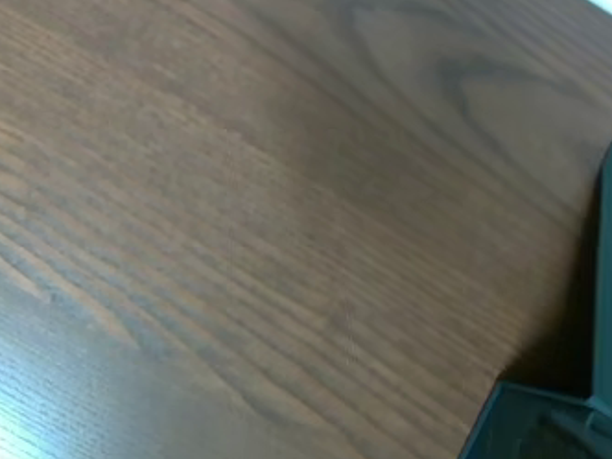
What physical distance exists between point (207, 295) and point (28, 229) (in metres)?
0.112

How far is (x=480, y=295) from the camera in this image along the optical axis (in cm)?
39.7

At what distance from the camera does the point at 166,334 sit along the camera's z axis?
1.136ft

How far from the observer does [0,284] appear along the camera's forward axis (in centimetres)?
32.6

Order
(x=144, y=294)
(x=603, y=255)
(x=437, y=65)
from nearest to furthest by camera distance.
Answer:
(x=144, y=294) → (x=603, y=255) → (x=437, y=65)

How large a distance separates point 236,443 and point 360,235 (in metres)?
0.146

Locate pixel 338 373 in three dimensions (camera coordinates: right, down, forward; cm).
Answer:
(1.8, 8.7, 36.9)

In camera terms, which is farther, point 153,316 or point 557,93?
point 557,93

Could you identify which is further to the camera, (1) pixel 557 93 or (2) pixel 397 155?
(1) pixel 557 93

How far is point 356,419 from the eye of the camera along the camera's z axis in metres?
0.369

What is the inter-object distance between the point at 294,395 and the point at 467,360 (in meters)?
0.113

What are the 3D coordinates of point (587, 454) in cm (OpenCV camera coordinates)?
(3.6, 2.9, 8.3)

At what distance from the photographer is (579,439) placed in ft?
0.281

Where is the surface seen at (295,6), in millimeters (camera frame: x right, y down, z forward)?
(-8, -144, 388)

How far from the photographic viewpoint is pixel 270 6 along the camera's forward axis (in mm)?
384

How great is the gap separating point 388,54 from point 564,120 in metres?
0.130

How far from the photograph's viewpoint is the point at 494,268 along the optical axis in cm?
40.2

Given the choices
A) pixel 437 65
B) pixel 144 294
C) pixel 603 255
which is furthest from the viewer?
pixel 437 65

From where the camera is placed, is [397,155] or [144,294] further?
[397,155]

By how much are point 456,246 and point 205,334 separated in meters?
0.169

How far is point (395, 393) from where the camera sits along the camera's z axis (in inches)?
14.82

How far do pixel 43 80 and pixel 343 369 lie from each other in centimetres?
25.3

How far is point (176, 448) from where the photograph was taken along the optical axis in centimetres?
34.1
